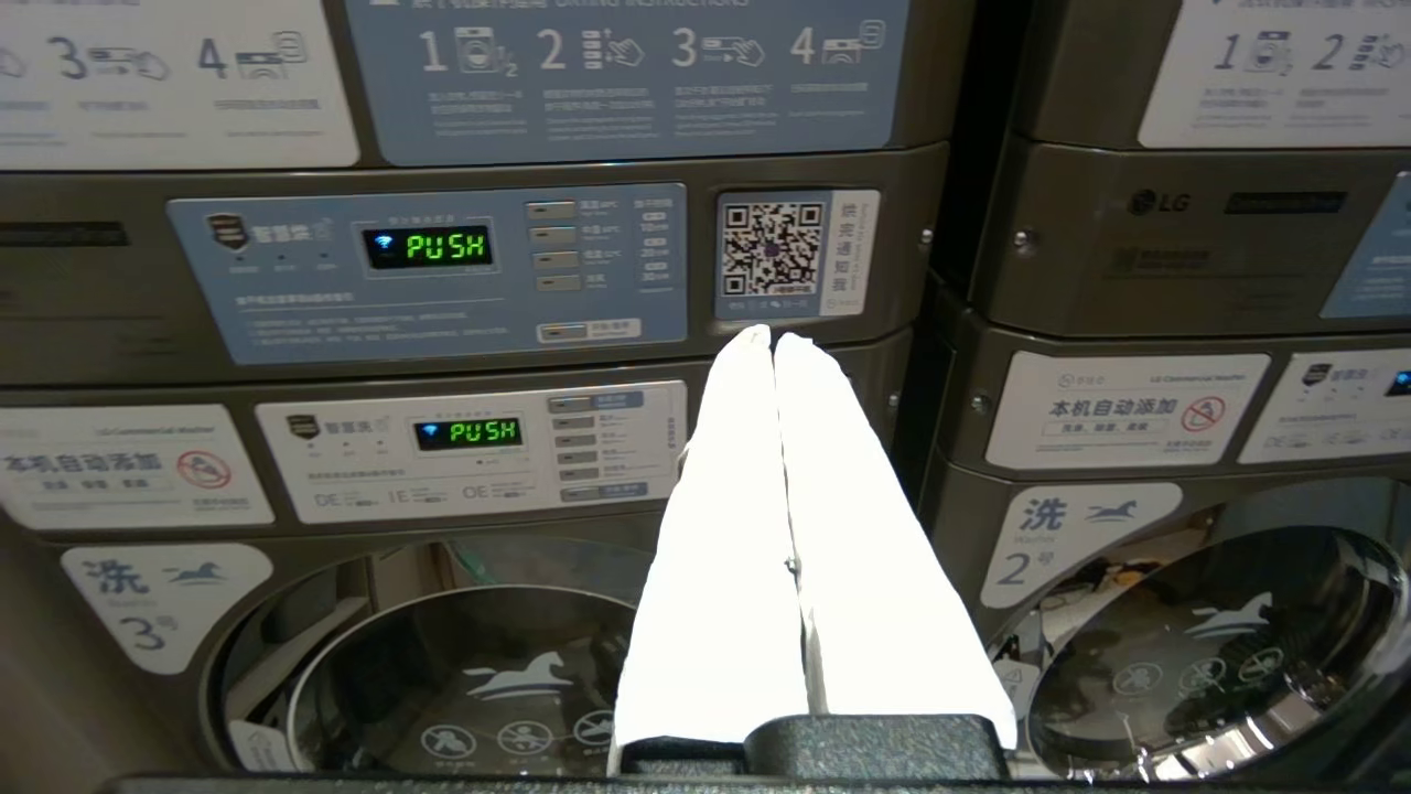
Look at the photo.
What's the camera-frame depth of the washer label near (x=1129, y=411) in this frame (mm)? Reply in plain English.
The camera is separated from the washer label near (x=1129, y=411) by 551 mm.
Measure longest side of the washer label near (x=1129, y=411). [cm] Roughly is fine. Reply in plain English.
The actual length of the washer label near (x=1129, y=411) is close to 19 cm.
